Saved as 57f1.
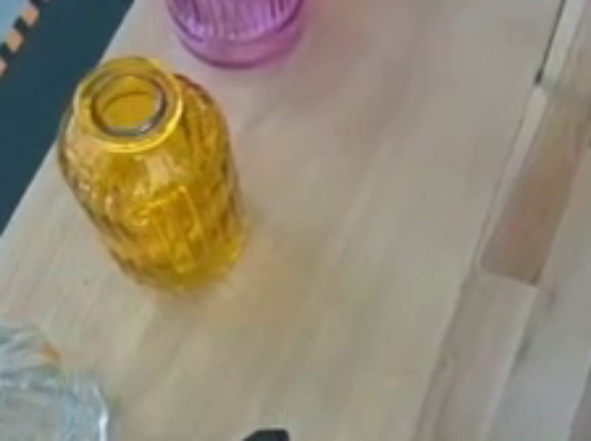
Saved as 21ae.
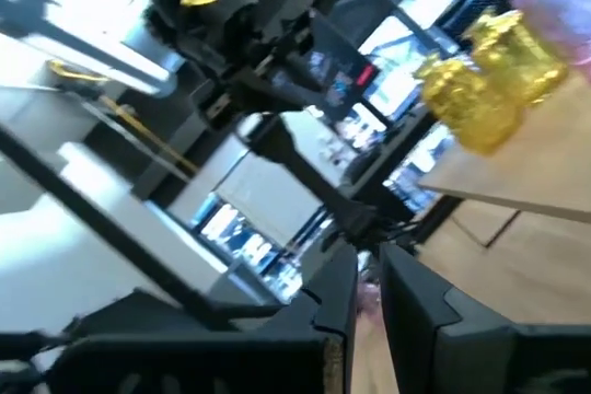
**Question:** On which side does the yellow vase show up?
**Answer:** right

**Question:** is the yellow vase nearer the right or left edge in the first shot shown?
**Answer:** left

